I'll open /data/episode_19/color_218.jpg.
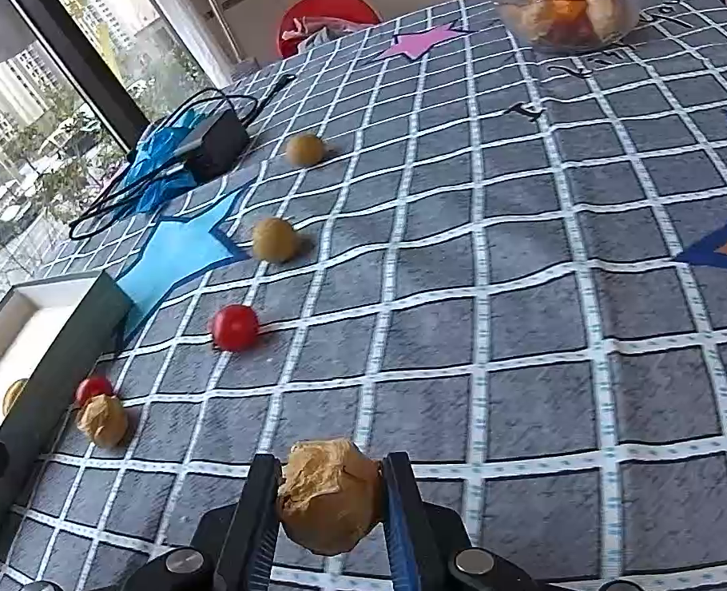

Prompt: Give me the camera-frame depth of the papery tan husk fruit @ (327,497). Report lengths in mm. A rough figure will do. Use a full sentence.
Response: From where the picture was taken, the papery tan husk fruit @ (327,497) is about 97 mm away.

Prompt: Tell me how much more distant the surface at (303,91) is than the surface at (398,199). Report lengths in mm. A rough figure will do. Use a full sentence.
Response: Along the optical axis, the surface at (303,91) is offset behind the surface at (398,199) by 230 mm.

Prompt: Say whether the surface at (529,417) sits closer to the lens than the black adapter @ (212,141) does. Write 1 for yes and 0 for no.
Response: 1

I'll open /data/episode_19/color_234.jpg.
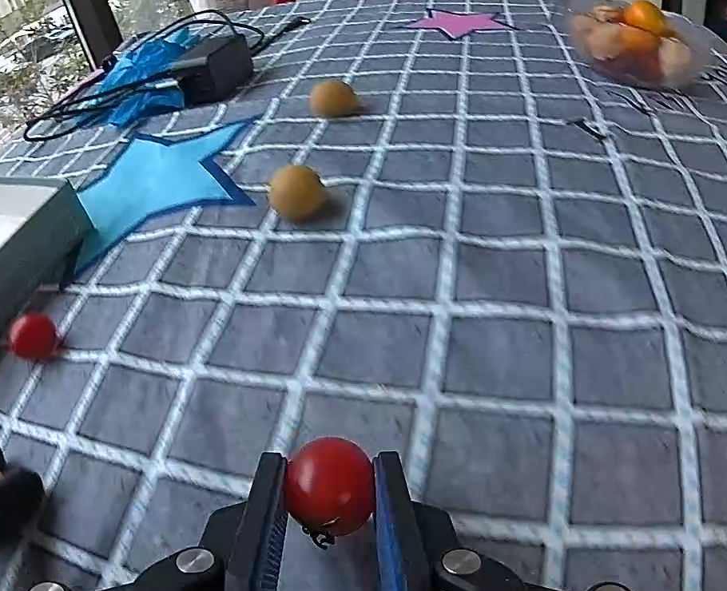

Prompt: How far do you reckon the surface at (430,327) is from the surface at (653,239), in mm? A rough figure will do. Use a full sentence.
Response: distance from the surface at (430,327) to the surface at (653,239) is roughly 112 mm

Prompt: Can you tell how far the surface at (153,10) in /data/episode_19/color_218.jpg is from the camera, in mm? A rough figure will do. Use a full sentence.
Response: The distance between the lens and the surface at (153,10) in /data/episode_19/color_218.jpg is 1579 mm.

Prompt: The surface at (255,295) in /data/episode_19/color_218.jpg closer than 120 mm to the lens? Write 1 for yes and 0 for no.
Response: 0

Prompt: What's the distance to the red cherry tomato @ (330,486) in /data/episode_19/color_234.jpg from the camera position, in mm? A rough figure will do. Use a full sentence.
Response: The red cherry tomato @ (330,486) in /data/episode_19/color_234.jpg sits 103 mm from the camera.

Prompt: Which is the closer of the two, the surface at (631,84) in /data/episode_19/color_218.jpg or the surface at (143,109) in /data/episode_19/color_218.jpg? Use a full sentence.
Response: Of the surface at (631,84) in /data/episode_19/color_218.jpg and the surface at (143,109) in /data/episode_19/color_218.jpg, nearest the camera position is the surface at (631,84) in /data/episode_19/color_218.jpg.

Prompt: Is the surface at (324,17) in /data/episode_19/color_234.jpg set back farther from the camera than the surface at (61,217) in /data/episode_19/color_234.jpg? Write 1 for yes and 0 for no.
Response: 1

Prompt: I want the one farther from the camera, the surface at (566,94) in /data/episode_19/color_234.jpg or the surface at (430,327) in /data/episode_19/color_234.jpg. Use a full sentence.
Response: Between the surface at (566,94) in /data/episode_19/color_234.jpg and the surface at (430,327) in /data/episode_19/color_234.jpg, the more distant from the lens is the surface at (566,94) in /data/episode_19/color_234.jpg.

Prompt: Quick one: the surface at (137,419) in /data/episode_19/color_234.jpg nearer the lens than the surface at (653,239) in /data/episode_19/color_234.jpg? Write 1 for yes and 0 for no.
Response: 1

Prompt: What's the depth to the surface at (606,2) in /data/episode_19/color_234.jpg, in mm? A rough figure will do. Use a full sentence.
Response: Relative to the camera, the surface at (606,2) in /data/episode_19/color_234.jpg sits at a depth of 330 mm.

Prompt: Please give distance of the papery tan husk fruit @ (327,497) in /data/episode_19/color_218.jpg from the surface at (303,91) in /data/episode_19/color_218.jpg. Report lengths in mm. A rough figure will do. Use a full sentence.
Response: As the crow flies, the papery tan husk fruit @ (327,497) in /data/episode_19/color_218.jpg to the surface at (303,91) in /data/episode_19/color_218.jpg is 483 mm.

